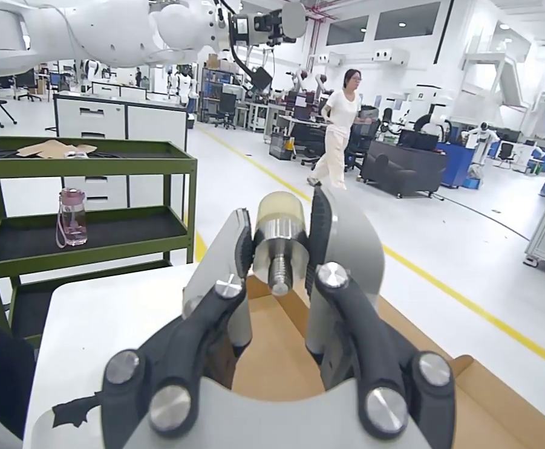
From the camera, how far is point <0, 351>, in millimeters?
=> Approx. 619 mm
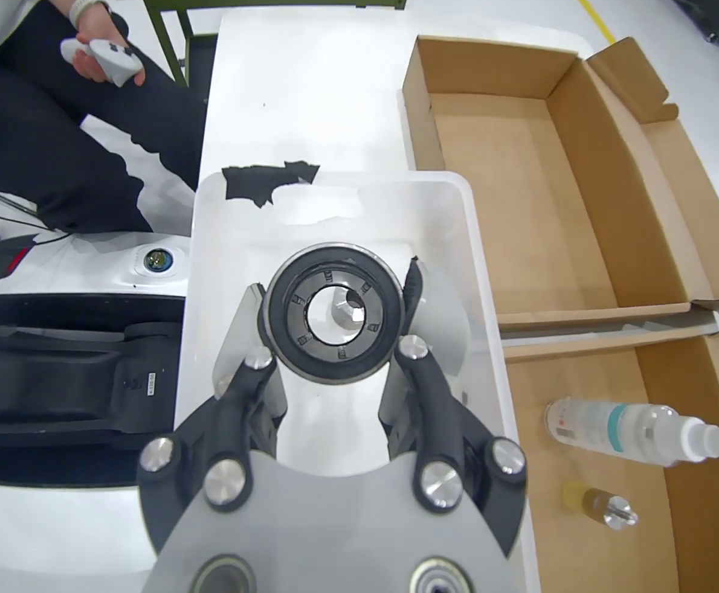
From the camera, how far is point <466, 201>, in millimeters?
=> Approx. 210 mm
